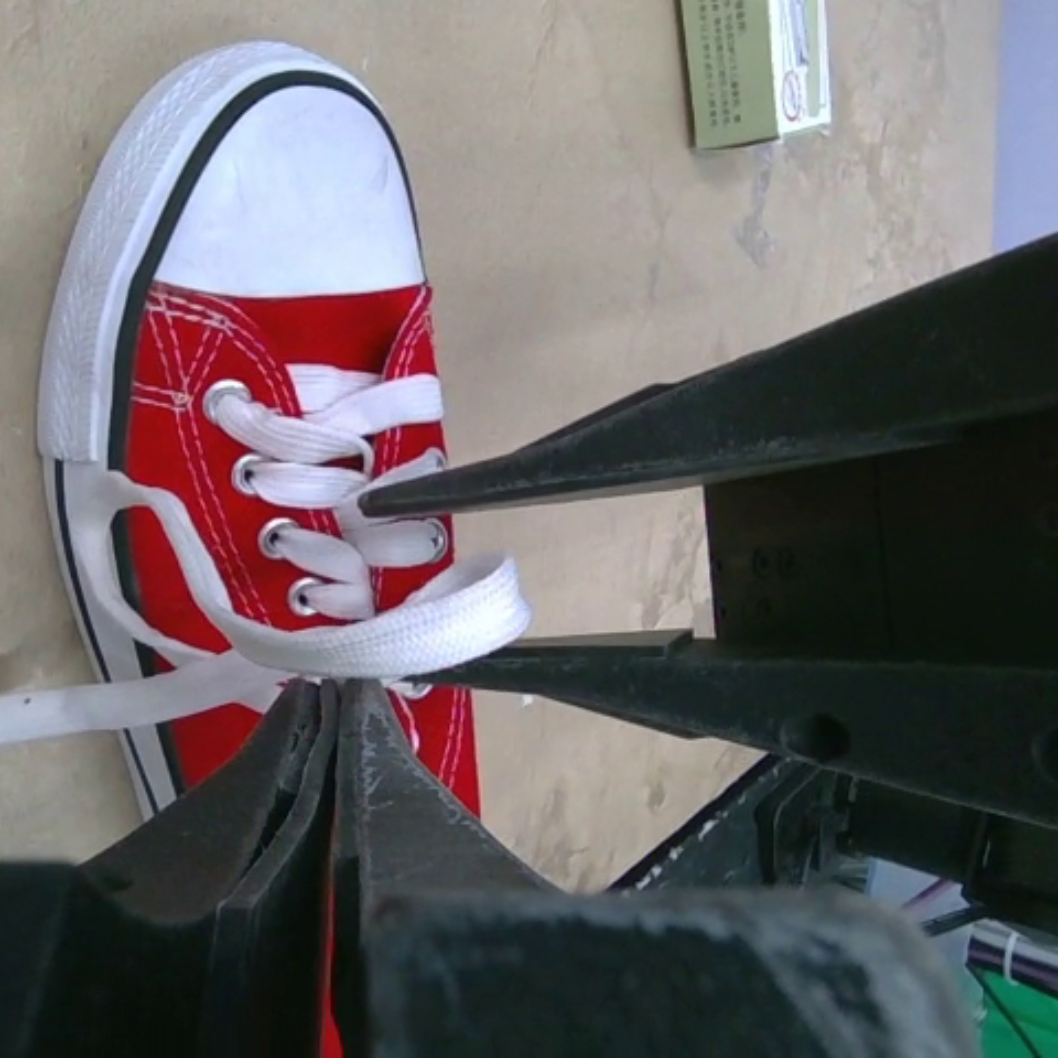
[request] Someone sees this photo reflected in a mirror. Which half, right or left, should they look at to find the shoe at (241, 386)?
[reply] Right
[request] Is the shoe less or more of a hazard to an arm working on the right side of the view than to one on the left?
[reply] Less
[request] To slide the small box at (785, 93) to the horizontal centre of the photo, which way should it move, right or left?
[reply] Left
